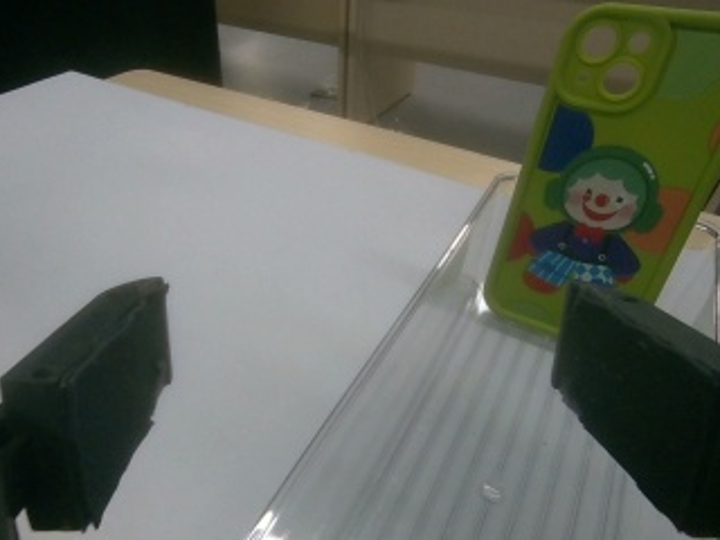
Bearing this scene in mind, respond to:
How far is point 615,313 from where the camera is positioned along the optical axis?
87 millimetres

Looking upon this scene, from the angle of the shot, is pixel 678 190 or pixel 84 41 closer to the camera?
pixel 678 190

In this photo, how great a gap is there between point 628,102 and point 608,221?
5.2cm

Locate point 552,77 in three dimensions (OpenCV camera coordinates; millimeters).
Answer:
(85, -85, 225)

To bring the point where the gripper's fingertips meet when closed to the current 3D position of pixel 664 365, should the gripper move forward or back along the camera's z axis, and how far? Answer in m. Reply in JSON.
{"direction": "back", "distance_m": 0.036}

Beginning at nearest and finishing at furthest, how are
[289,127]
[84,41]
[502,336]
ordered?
[502,336] < [289,127] < [84,41]

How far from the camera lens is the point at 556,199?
0.242 metres

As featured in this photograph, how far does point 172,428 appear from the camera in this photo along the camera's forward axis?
217 mm

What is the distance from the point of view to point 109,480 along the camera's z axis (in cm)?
6.9

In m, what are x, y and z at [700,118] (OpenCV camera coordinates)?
(0.137, -0.061, 0.209)

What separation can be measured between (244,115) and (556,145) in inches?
15.02

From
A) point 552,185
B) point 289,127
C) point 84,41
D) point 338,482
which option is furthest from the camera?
point 84,41

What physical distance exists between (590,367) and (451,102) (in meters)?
2.260

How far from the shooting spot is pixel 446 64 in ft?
5.329

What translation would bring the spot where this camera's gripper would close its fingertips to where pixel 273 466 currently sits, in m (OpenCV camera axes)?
(-0.036, 0.078, 0.094)

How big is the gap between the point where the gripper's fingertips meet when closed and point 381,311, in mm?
171

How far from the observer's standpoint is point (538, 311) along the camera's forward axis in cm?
26.2

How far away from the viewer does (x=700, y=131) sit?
211 millimetres

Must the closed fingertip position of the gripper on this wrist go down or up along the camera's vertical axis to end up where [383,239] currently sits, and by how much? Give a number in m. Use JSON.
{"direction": "up", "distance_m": 0.027}

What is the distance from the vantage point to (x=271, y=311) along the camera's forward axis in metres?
0.278

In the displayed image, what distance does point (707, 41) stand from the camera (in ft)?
0.661

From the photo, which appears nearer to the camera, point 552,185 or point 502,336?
point 552,185

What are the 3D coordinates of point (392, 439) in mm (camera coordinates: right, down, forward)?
(14, 75, 219)

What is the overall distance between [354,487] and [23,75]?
1.175 m

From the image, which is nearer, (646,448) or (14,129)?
(646,448)

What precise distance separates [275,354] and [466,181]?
0.258 m

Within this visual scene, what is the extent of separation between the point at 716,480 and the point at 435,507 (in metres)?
0.141
